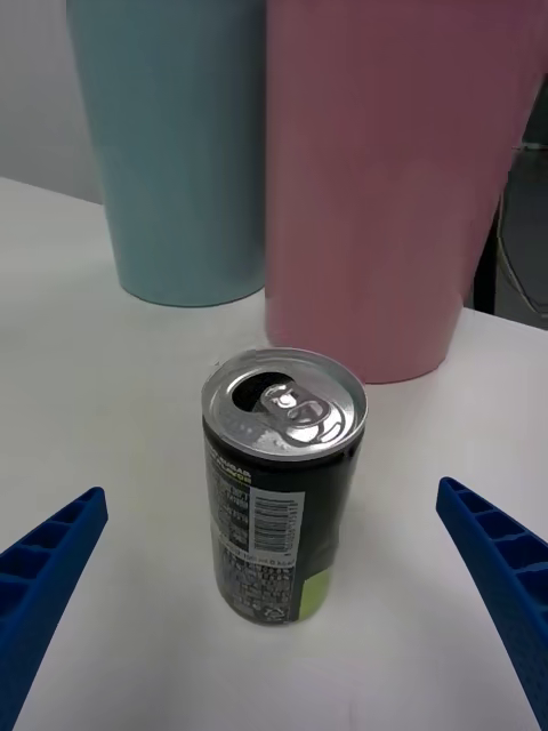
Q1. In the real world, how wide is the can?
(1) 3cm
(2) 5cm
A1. 2

